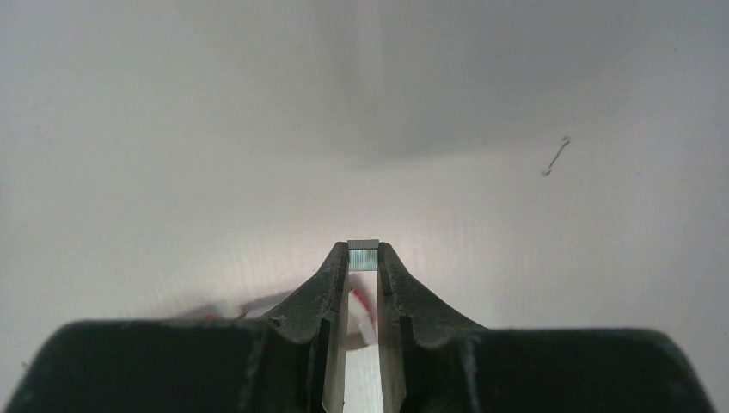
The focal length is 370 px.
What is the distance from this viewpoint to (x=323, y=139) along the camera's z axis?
184 millimetres

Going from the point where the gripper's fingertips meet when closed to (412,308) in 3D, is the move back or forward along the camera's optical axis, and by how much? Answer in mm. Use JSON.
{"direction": "back", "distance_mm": 67}

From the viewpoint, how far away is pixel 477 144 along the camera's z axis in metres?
0.181

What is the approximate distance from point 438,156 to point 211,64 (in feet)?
0.387

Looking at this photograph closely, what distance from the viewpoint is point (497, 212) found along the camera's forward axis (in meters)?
0.193

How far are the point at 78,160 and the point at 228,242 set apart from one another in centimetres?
8.9

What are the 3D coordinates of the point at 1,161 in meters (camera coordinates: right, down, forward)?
(-0.199, -0.025, 0.199)

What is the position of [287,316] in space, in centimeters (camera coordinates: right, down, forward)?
(-1.7, 2.3, 7.7)

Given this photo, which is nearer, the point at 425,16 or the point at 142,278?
the point at 425,16

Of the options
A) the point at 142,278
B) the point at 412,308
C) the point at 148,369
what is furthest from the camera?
the point at 142,278

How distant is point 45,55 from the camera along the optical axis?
0.177 metres

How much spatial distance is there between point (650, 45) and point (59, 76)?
0.277 m

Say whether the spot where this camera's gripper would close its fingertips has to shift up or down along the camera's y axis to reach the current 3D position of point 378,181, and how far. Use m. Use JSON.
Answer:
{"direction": "up", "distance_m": 0.030}

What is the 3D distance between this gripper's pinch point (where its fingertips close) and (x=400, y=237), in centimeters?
5.5

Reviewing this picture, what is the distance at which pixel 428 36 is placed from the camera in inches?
6.49

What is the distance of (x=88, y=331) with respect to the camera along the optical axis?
0.034 meters

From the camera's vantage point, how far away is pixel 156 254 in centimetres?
21.4

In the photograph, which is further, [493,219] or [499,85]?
[493,219]

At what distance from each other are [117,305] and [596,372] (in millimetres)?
269

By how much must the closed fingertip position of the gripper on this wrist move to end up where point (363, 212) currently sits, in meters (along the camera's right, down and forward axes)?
(-0.001, -0.014, 0.047)

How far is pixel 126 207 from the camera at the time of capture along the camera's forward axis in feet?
0.670

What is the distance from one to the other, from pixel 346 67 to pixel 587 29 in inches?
4.24

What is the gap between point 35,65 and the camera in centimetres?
18.0

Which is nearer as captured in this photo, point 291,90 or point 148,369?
point 148,369

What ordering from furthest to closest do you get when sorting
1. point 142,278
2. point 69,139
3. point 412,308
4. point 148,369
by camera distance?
point 142,278, point 69,139, point 412,308, point 148,369

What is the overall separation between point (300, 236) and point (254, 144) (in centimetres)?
5.5

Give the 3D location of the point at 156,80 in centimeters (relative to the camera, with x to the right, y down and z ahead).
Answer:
(-10.3, -6.2, 17.9)
